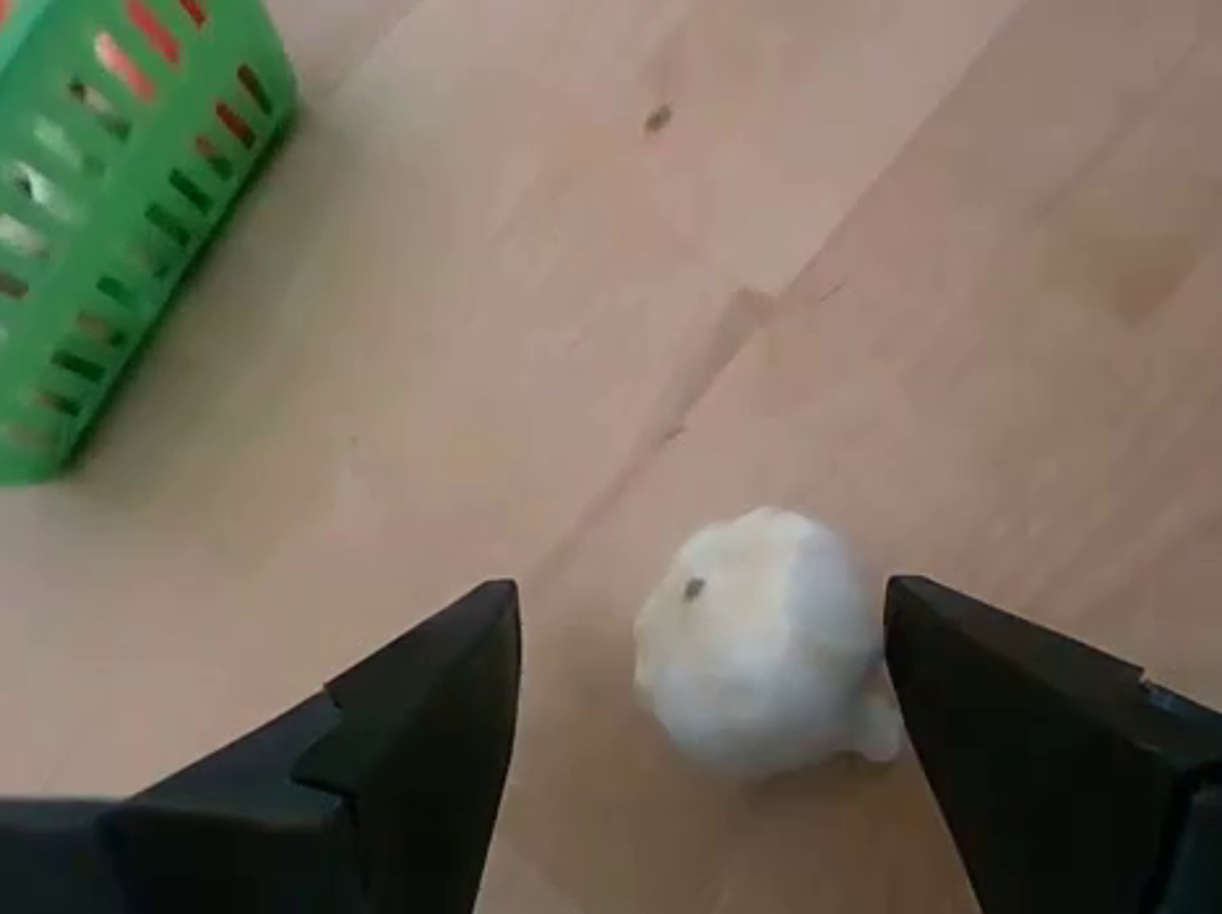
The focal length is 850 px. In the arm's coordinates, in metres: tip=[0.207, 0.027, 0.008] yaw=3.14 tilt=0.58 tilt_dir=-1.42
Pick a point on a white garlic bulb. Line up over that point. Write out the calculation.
White garlic bulb: pixel (762, 639)
Spot straight below the gripper: (696, 625)
Offset right in the image ~ 0.007 m
Offset up in the image ~ -0.002 m
Image right, in the arm's axes = (cos(yaw), sin(yaw)) = (cos(3.14), sin(3.14)) = (-1.000, 0.002)
Image up, in the arm's axes = (-sin(yaw), cos(yaw)) = (-0.002, -1.000)
Move = offset right * image right + offset up * image up = 0.007 * (-1.000, 0.002) + (-0.002) * (-0.002, -1.000) = (-0.007, 0.002) m
New position = tip + move = (0.207, 0.027) + (-0.007, 0.002) = (0.200, 0.029) m
Distance to move = sqrt((-0.007)**2 + 0.002**2) = 0.007 m
Lined up to begin with (within 0.02 m)? 0.007 < 0.02, so yes
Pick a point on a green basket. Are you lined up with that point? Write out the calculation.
Green basket: pixel (27, 248)
Spot straight below the gripper: (696, 625)
Offset right in the image ~ -0.096 m
Offset up in the image ~ 0.054 m
Image right, in the arm's axes = (cos(yaw), sin(yaw)) = (cos(3.14), sin(3.14)) = (-1.000, 0.002)
Image up, in the arm's axes = (-sin(yaw), cos(yaw)) = (-0.002, -1.000)
Move = offset right * image right + offset up * image up = -0.096 * (-1.000, 0.002) + 0.054 * (-0.002, -1.000) = (0.096, -0.054) m
New position = tip + move = (0.207, 0.027) + (0.096, -0.054) = (0.303, -0.027) m
Distance to move = sqrt(0.096**2 + (-0.054)**2) = 0.110 m
Lined up (within 0.02 m)? 0.110 >= 0.02, so no
